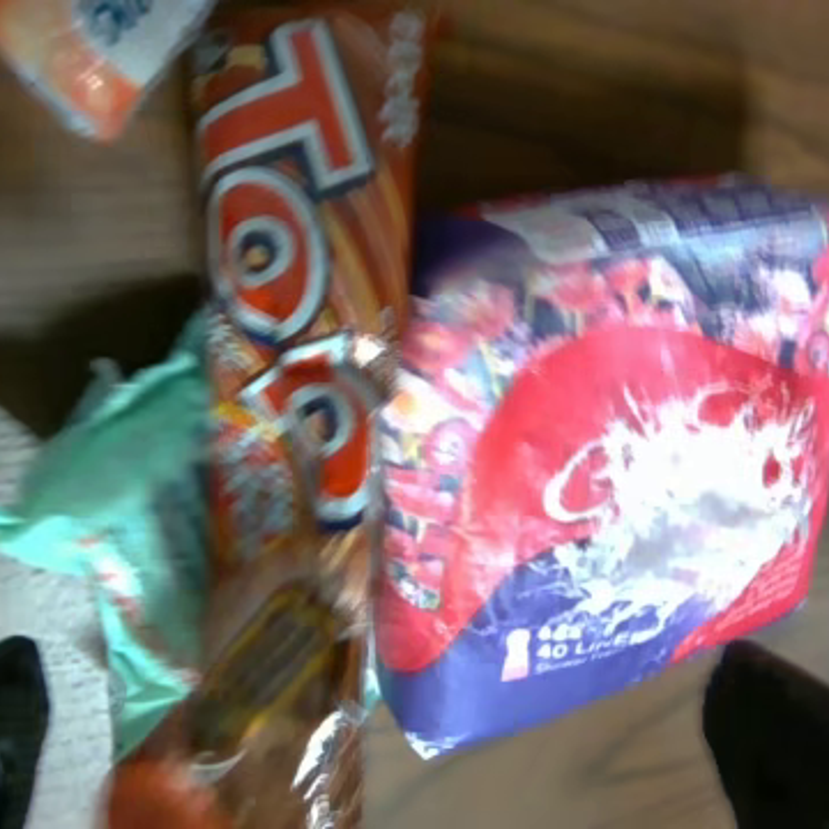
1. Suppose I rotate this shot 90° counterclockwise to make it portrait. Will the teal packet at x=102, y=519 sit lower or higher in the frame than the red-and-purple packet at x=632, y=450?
lower
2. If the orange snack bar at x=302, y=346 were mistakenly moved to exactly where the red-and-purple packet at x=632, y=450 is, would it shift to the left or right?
right
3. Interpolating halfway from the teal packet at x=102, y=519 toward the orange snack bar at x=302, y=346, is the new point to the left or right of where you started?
right
